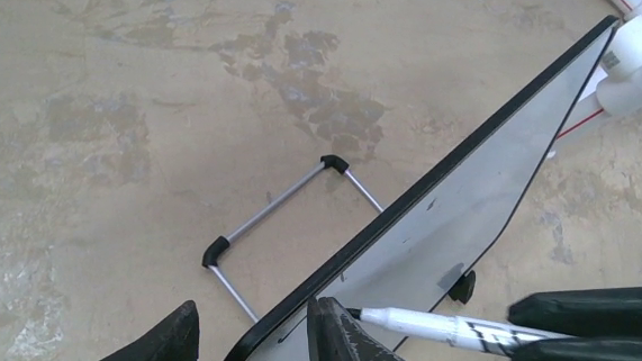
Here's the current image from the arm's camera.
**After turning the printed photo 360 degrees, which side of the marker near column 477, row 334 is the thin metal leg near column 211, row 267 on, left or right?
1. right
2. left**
2. left

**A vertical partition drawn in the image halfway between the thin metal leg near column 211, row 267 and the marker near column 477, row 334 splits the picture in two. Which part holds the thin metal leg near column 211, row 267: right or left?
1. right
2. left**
2. left

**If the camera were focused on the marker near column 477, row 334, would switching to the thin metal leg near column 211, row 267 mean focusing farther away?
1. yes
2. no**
1. yes

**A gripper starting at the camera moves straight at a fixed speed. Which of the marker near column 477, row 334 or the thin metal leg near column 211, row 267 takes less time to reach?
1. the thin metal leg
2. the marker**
2. the marker

